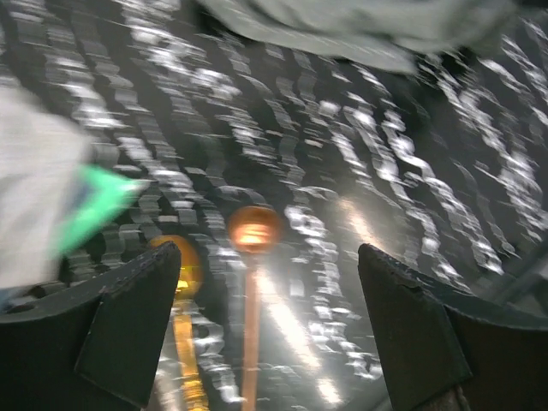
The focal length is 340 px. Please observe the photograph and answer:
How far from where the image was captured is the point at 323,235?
378mm

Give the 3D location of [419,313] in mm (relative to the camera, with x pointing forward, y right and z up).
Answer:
(92, 40, -29)

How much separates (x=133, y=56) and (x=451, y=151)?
1.355 feet

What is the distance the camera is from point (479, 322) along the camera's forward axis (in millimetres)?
67

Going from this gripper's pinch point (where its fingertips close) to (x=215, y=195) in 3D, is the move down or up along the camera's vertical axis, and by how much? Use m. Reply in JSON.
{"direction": "up", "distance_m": 0.033}

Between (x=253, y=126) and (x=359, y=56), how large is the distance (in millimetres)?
183

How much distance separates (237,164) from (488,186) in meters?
0.338

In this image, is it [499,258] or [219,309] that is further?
[499,258]

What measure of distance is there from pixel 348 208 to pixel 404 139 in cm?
12.7

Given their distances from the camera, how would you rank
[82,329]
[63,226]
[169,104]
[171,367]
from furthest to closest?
[169,104], [171,367], [63,226], [82,329]

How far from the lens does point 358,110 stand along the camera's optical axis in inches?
16.67

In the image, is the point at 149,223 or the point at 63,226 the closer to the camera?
the point at 63,226

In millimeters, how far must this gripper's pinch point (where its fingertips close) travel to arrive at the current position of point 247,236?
198

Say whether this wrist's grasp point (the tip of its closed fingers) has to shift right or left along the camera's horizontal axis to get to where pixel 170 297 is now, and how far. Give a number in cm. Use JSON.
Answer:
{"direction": "left", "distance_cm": 4.1}

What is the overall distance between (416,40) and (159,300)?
1.655 ft

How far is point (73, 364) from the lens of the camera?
6.8 cm

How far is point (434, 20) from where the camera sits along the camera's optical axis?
0.486 metres

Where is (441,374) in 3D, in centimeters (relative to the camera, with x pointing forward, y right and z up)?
(8.0, 4.0, -4.0)

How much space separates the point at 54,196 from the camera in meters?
0.277

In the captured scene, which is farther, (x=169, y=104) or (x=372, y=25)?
(x=372, y=25)

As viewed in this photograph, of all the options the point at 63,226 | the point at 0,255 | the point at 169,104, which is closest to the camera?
the point at 0,255

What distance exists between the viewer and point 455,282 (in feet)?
1.326

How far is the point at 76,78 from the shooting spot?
1.155 ft

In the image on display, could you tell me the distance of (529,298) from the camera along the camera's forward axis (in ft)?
1.380

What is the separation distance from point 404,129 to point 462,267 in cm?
18.9

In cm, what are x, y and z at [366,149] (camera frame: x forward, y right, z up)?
(41.4, 11.4, 7.4)

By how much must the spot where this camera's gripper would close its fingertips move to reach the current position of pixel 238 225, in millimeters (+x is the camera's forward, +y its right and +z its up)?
(195, -36, 2)
